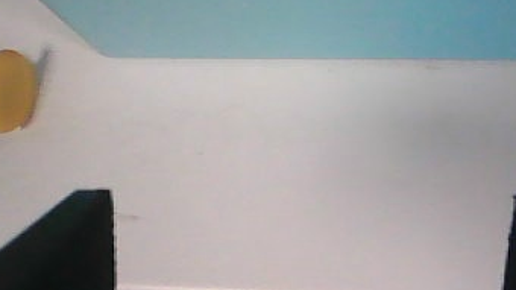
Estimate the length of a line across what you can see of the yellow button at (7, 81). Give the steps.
True size ≈ 3.8 cm
Edges: (7, 50), (7, 131)
Apparent size = 131 − 50 = 81 px
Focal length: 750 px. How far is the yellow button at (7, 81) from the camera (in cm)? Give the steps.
Depth = focal length × true size ÷ apparent size = 750 × 3.8 ÷ 81 = 35.2 cm
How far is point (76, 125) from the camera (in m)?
0.374
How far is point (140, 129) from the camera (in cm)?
37.2
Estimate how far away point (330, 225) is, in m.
0.351
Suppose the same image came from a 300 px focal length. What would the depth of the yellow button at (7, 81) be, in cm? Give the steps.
Depth = focal length × true size ÷ apparent size = 300 × 3.8 ÷ 81 = 14.1 cm
